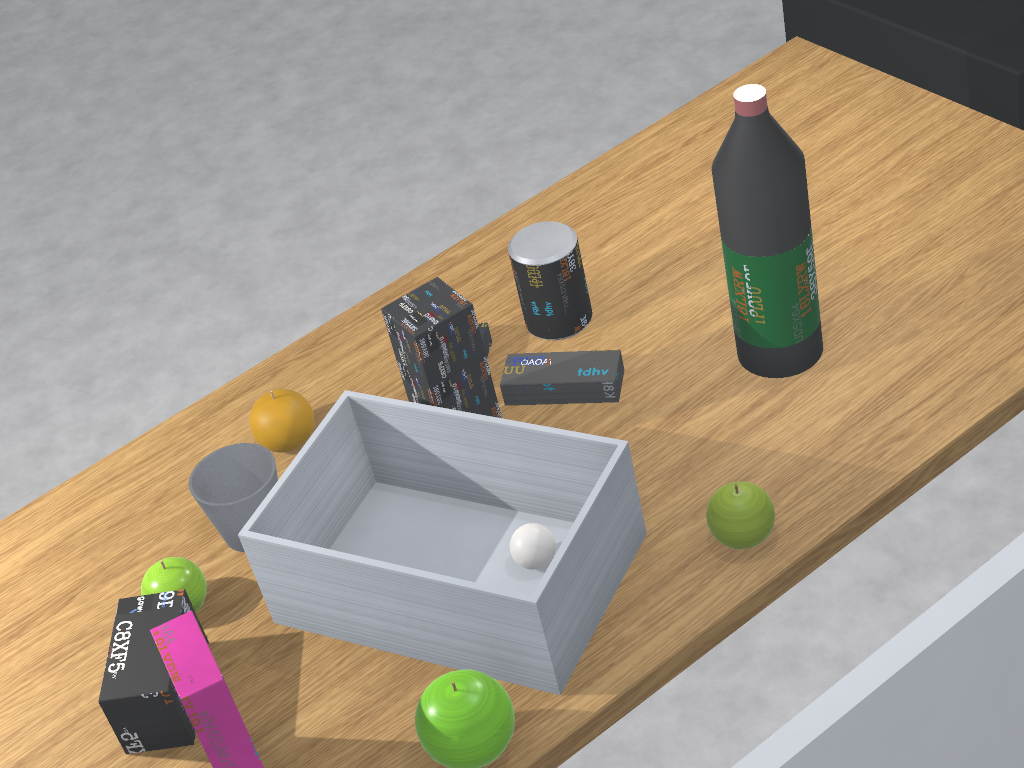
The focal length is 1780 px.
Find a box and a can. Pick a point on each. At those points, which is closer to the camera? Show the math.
Box: pixel (205, 694), depth ≈ 140.9 cm
Can: pixel (550, 280), depth ≈ 186.0 cm
Depths: 140.9 < 186.0
Answer: box
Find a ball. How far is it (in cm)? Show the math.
Pixel: (532, 546)
Opposite edges: (516, 562), (548, 530)
Apparent span = √((548 − 516)² + (562 − 530)²) = 45 px
Real span ≈ 4.1 cm
Distance from the camera = focal length × real span ÷ apparent span = 1780 × 4.1 ÷ 45 = 162.2 cm
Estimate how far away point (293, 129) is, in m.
3.693
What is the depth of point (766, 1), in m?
3.724
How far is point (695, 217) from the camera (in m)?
2.038
